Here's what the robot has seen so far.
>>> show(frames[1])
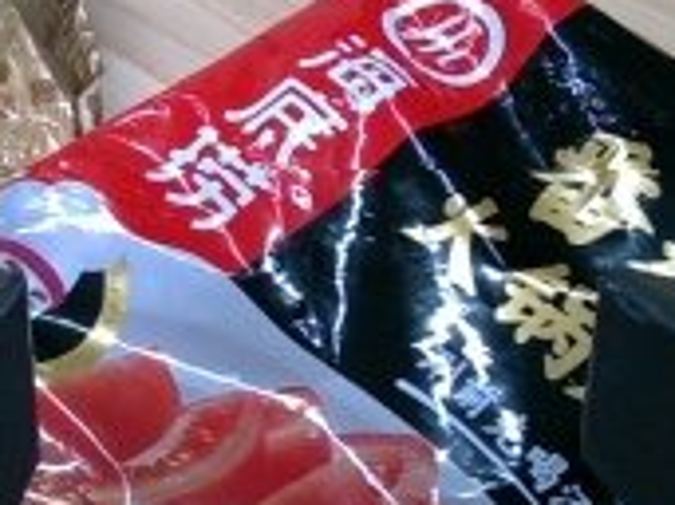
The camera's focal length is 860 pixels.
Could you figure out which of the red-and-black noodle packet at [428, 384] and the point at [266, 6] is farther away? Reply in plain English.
The point at [266, 6] is further away.

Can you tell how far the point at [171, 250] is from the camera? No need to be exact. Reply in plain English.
Depth: 15 centimeters.

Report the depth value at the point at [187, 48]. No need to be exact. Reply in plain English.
Maybe 22 centimeters.

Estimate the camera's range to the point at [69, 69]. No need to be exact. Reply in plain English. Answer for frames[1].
Close to 18 centimeters.

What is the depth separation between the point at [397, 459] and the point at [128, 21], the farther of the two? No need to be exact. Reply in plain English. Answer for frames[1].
It's 8 centimeters deeper.

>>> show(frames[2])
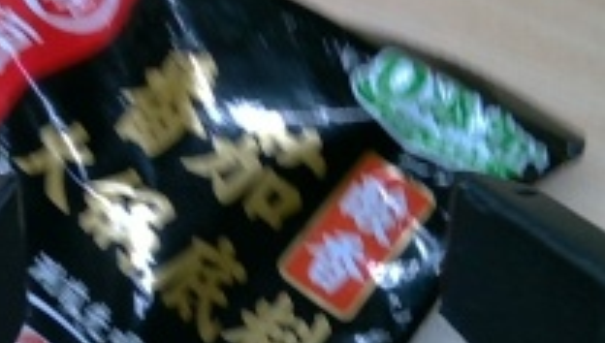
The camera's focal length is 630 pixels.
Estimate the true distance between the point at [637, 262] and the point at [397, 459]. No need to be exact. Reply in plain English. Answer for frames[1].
Just about 5 centimeters.

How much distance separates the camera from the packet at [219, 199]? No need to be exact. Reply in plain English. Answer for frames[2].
Depth: 13 centimeters.

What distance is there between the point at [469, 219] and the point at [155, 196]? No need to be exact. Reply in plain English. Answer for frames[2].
roughly 6 centimeters

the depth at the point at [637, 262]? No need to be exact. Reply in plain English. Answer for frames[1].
15 centimeters.

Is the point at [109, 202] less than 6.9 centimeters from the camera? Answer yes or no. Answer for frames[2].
No.

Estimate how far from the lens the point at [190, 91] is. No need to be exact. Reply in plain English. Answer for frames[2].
14 centimeters or so.

